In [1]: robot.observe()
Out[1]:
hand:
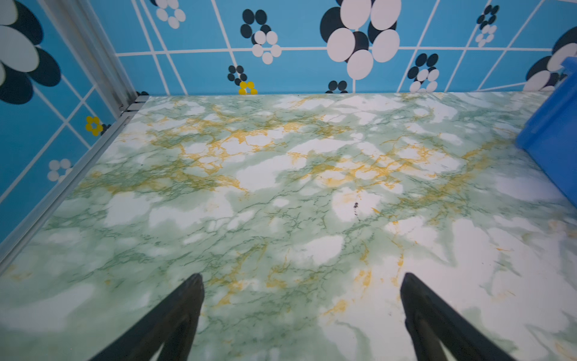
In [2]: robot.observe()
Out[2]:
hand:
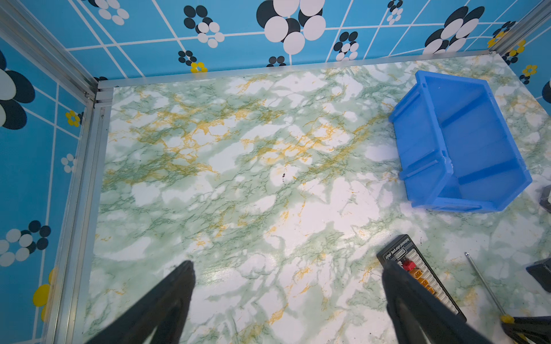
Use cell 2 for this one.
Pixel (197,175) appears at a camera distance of 0.36 metres.
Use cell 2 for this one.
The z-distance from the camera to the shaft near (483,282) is 0.35 metres.
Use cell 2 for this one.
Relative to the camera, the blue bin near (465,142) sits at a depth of 0.42 metres.
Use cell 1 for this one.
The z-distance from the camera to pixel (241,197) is 0.23 metres.
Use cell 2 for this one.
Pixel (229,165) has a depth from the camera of 0.38 metres.
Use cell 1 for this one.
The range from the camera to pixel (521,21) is 0.41 metres.
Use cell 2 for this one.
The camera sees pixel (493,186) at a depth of 0.36 metres.
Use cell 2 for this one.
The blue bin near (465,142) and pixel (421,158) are 0.16 metres apart.
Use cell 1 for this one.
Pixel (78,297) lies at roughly 0.16 metres from the camera.
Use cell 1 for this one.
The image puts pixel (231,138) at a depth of 0.30 metres.
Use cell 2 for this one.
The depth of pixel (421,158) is 0.35 metres.
